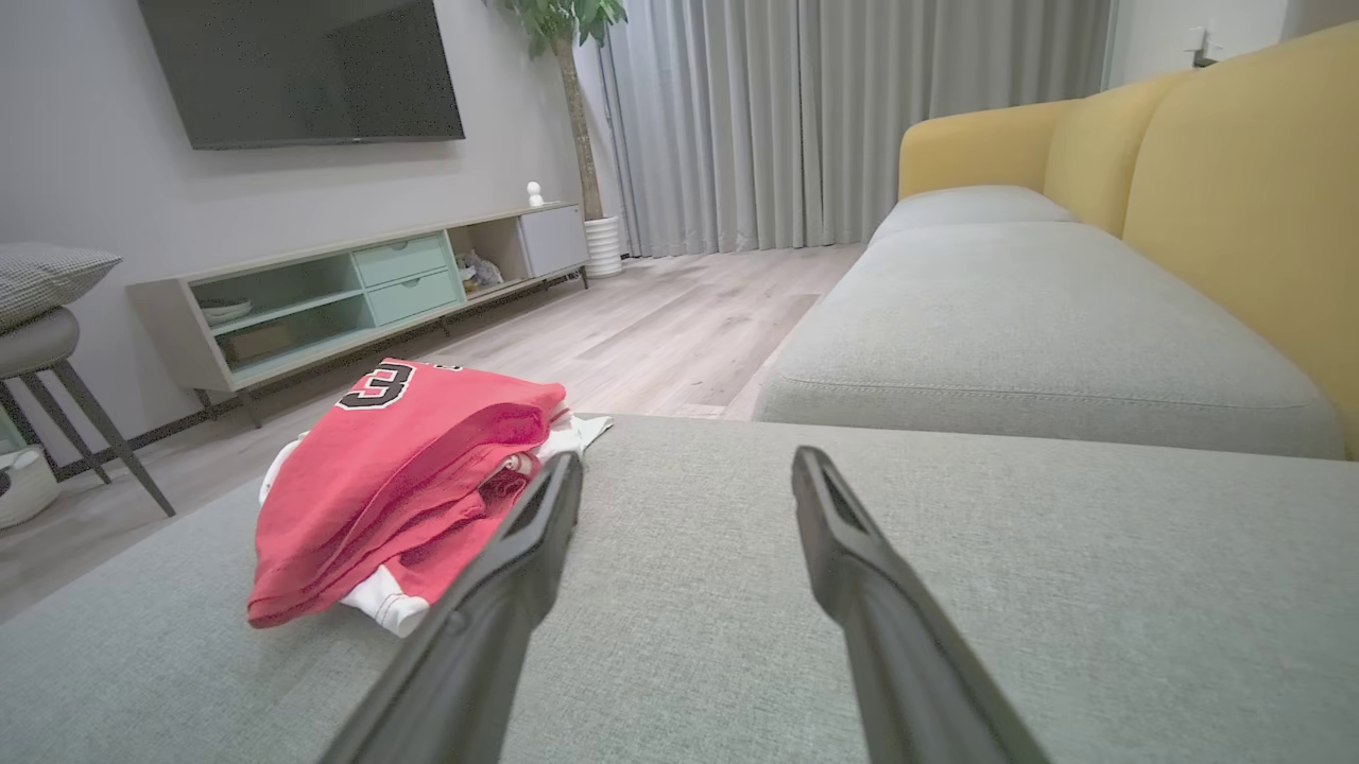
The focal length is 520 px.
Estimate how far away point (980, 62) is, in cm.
277.8
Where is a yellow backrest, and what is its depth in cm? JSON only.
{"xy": [1243, 197], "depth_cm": 68.5}
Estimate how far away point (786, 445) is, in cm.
39.7
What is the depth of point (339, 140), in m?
2.056
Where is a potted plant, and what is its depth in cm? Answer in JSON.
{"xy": [554, 30], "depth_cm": 291.6}
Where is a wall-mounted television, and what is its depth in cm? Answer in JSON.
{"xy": [294, 72], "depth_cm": 186.7}
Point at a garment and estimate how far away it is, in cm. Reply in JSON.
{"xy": [394, 486], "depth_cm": 29.8}
